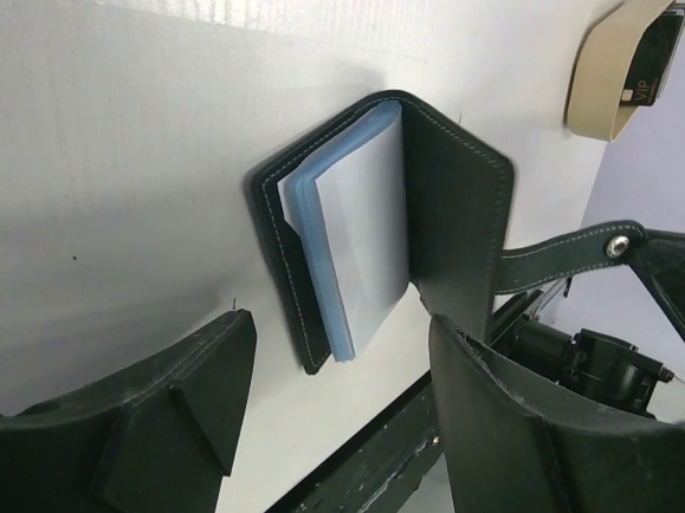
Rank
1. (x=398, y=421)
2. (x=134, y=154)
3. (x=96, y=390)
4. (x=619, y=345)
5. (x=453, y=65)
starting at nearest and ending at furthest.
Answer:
(x=96, y=390), (x=134, y=154), (x=453, y=65), (x=398, y=421), (x=619, y=345)

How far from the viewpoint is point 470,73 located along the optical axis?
25.3 cm

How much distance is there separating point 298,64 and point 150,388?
0.113 m

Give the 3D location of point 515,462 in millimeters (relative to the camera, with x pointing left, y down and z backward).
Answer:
(-25, 30, -65)

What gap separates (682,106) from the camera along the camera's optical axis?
0.643m

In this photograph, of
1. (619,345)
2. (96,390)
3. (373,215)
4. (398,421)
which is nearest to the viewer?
(96,390)

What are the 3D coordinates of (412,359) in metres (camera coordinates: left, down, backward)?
(-0.048, 0.072, -0.325)

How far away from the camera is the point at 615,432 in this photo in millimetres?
43

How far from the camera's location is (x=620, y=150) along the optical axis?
70.1cm

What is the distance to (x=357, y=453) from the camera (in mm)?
303

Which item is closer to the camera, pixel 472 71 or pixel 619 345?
pixel 472 71

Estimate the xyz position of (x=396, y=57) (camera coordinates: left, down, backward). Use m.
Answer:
(-0.022, -0.084, -0.195)

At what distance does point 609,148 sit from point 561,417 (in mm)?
772

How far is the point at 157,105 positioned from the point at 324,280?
0.089 m

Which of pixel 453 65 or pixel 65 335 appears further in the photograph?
pixel 453 65

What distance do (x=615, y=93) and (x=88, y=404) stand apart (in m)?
0.449

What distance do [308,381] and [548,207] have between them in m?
0.384

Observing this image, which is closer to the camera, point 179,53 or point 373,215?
point 179,53

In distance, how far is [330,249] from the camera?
17.6 cm

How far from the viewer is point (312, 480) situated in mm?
270

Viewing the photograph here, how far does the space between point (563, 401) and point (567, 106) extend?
0.429 m

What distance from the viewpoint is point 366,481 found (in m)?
0.330

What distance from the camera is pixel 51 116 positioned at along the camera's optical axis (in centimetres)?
10.2
